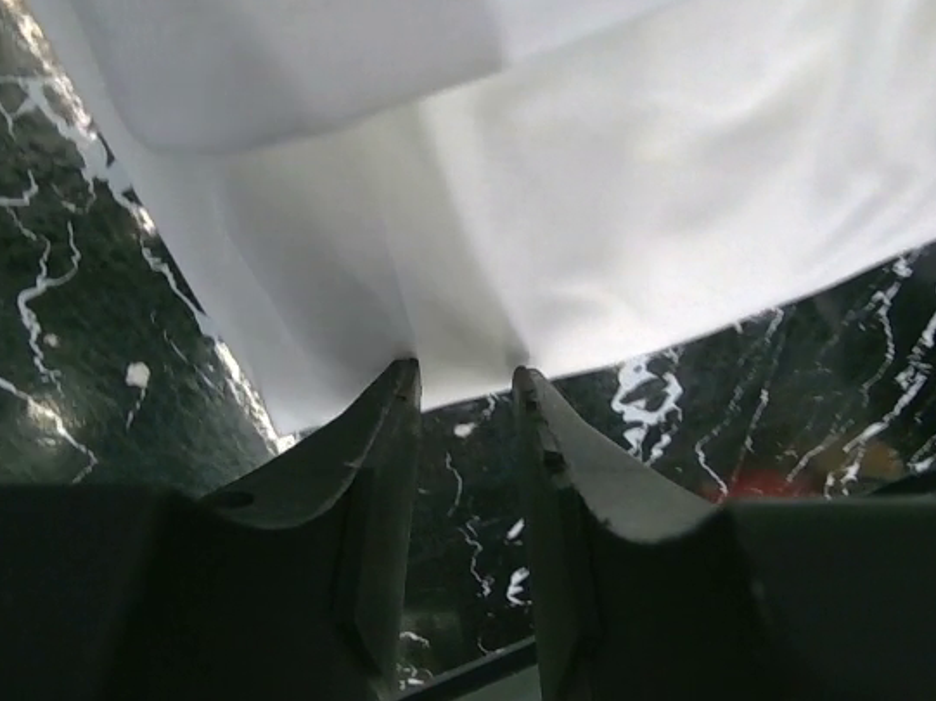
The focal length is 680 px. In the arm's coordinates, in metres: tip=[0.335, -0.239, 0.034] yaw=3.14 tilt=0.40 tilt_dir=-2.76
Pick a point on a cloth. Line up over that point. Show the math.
Cloth: pixel (471, 123)
Where the gripper would land: (454, 356)
Error right in the image ≈ 0.004 m
Error up in the image ≈ 0.057 m
Image right, in the arm's axes = (cos(yaw), sin(yaw)) = (cos(3.14), sin(3.14)) = (-1.000, 0.002)
Image up, in the arm's axes = (-sin(yaw), cos(yaw)) = (-0.002, -1.000)
Move = error right × image right + error up × image up = 0.004 × (-1.000, 0.002) + 0.057 × (-0.002, -1.000) = (-0.004, -0.057) m
Target = tip + move = (0.335, -0.239) + (-0.004, -0.057) = (0.331, -0.296) m
Distance to move = √((-0.004)² + (-0.057)²) = 0.057 m
Lined up before moving (within 0.02 m)? 0.057 ≥ 0.02, so no
